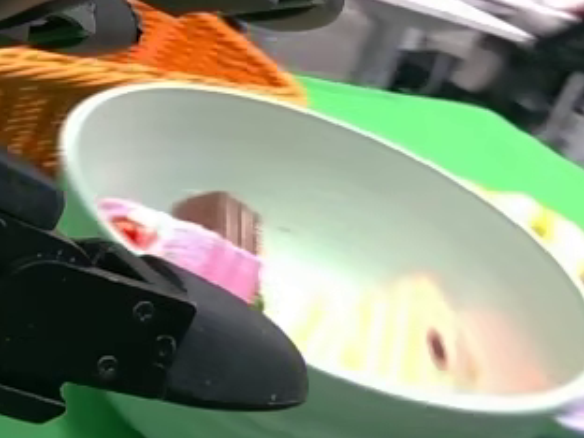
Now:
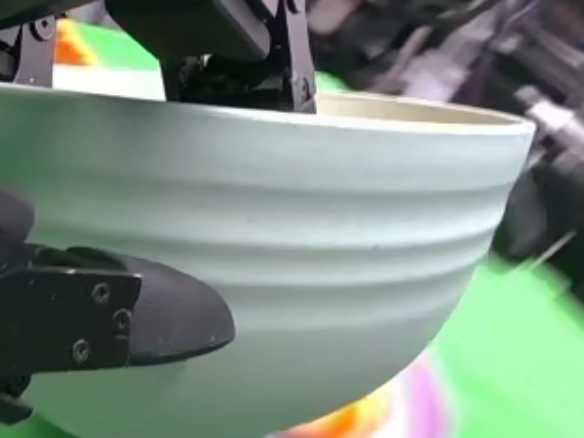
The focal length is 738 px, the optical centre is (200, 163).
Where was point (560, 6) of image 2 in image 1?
out of view
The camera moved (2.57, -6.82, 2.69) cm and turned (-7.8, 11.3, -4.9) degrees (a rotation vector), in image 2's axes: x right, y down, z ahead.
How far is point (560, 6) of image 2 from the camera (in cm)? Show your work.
In image 1: out of view, so can't triangulate
Depth ~ 360.1 cm
